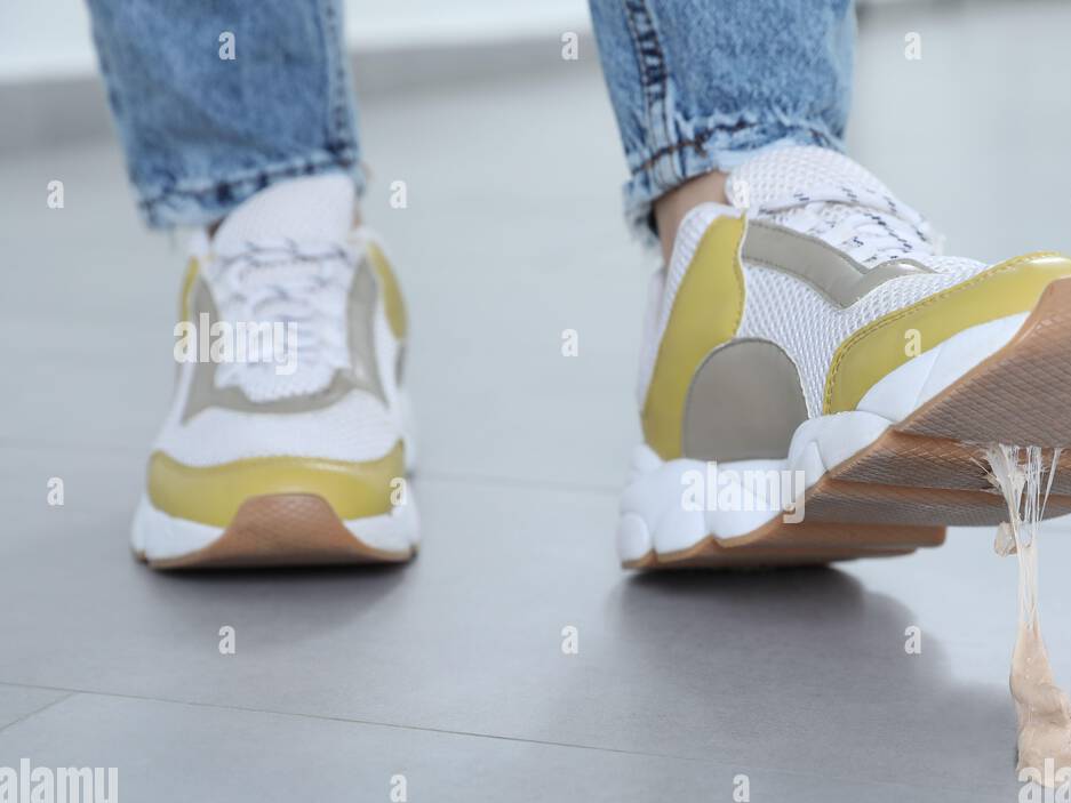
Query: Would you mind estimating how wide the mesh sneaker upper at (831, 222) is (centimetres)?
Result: 10.8 centimeters
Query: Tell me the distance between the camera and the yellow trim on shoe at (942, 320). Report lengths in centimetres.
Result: 91.8 centimeters
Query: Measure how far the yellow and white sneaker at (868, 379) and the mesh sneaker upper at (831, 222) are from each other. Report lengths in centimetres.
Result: 12.4 centimeters
